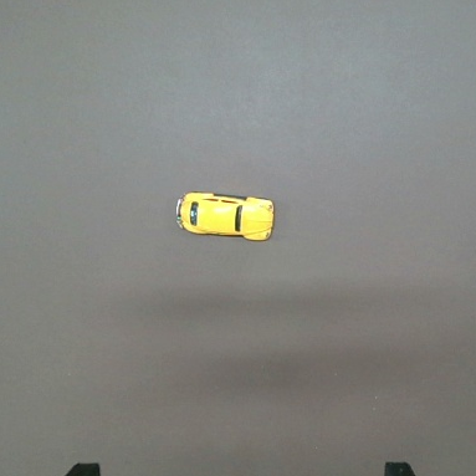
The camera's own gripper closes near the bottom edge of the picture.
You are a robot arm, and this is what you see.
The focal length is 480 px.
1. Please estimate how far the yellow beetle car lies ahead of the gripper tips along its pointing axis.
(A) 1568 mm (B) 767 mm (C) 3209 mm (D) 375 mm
D
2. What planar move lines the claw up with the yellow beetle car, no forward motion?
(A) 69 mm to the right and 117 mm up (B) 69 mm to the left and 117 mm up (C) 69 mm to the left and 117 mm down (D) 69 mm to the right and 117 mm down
B
